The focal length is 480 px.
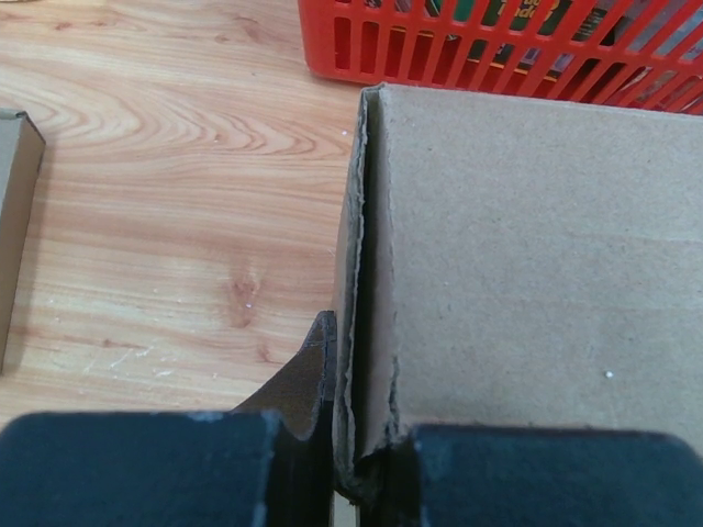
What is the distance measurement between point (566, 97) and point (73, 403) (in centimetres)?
31.3

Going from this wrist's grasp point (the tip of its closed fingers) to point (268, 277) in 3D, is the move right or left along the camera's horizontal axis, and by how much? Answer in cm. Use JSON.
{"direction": "left", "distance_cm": 4.3}

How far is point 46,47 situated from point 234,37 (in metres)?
0.112

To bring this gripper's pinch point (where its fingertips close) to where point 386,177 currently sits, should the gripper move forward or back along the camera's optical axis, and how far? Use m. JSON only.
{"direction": "back", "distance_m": 0.060}

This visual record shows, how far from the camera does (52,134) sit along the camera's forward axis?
26.6 centimetres

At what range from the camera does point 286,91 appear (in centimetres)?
29.4

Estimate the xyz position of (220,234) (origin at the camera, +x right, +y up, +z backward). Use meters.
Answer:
(-0.071, 0.016, -0.257)

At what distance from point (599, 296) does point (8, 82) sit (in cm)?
32.9

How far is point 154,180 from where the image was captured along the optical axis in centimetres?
26.3

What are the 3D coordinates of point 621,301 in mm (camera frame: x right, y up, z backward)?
(47, -7, -82)

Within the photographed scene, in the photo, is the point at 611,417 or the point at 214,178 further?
the point at 214,178

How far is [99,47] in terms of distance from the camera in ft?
0.952

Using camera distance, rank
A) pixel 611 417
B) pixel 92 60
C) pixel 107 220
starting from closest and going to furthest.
pixel 611 417, pixel 107 220, pixel 92 60

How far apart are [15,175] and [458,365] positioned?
0.249 metres

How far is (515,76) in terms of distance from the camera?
0.275m

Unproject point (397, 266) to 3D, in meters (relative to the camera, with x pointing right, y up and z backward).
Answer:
(0.008, 0.000, -0.080)

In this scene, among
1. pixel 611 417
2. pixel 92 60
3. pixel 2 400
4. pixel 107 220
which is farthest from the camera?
pixel 92 60

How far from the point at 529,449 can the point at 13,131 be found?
0.927 feet

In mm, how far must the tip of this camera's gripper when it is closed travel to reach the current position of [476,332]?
77

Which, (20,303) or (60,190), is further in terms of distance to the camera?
(60,190)

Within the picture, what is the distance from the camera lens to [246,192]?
26.7 centimetres

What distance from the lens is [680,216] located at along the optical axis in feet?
0.298

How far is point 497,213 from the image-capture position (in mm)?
87

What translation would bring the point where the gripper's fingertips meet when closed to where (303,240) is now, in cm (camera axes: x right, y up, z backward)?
(-2.5, 3.1, -11.1)

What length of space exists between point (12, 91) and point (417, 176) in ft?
0.954

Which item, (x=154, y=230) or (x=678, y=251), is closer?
(x=678, y=251)

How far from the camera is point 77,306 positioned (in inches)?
9.26
